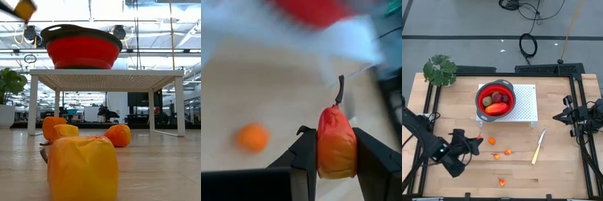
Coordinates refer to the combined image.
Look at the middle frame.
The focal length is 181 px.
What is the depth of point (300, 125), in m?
0.344
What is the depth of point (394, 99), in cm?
66.7
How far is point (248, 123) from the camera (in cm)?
27.4
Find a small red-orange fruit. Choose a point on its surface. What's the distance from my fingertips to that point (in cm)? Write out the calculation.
Where the fingertips would meet: at (335, 134), depth ≈ 11.0 cm
Small red-orange fruit: at (335, 146), depth ≈ 8.8 cm
Forward = object depth - fingertip depth = 8.8 - 11.0 = -2.2 cm
Right of the fingertips ≈ -0.2 cm
Down from the fingertips ≈ 0.2 cm
Straight-line distance = sqrt(forward^2 + right^2 + down^2) = sqrt((-2.2)^2 + (-0.2)^2 + 0.2^2) = 2.2 cm
